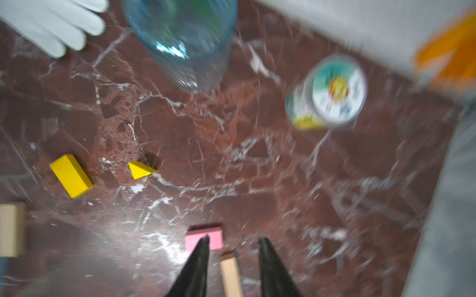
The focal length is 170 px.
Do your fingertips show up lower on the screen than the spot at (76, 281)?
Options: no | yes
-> no
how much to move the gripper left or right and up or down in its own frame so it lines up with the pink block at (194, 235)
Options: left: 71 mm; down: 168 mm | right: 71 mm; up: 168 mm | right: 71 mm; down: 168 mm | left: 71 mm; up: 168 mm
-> left: 71 mm; down: 168 mm
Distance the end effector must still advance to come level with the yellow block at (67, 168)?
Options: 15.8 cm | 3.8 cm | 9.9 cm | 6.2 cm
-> 15.8 cm
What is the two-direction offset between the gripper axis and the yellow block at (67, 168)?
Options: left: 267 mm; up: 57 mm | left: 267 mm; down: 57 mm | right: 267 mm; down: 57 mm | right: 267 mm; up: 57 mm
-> left: 267 mm; down: 57 mm
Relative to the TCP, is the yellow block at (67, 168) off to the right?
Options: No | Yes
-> No
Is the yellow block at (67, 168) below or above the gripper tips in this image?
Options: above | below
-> above
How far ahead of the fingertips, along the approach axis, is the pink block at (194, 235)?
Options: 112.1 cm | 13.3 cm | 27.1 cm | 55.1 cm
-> 13.3 cm
